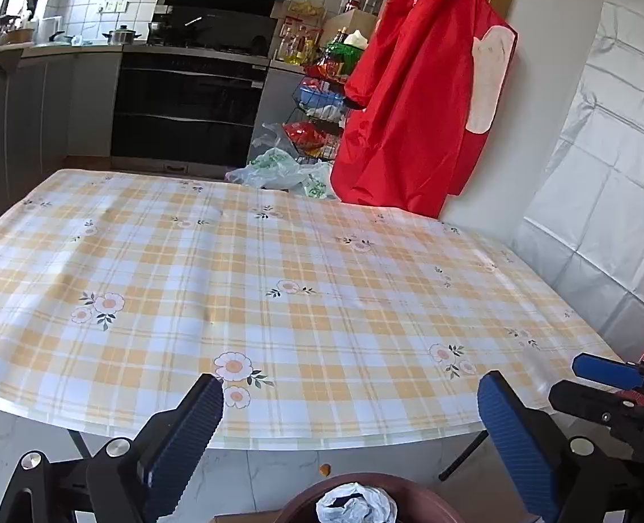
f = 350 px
Operator: Is the distance from the camera to pixel (418,54) greater than the distance to pixel (293,160)?
Robot: nope
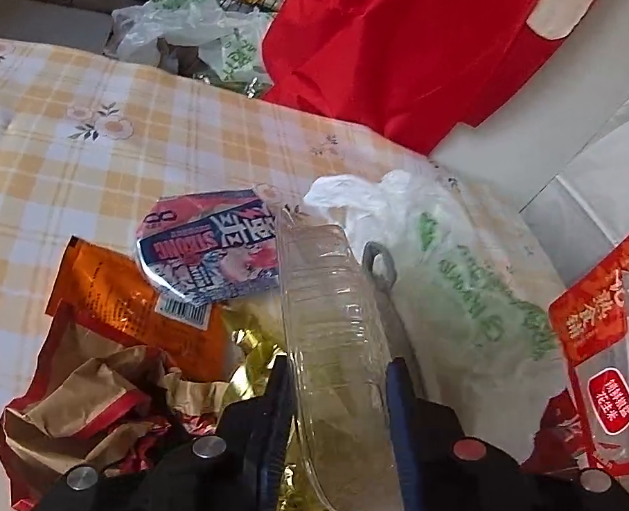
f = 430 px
Operator: Is the distance from the camera to pixel (292,164) greater than the distance to pixel (603,389)?
Robot: yep
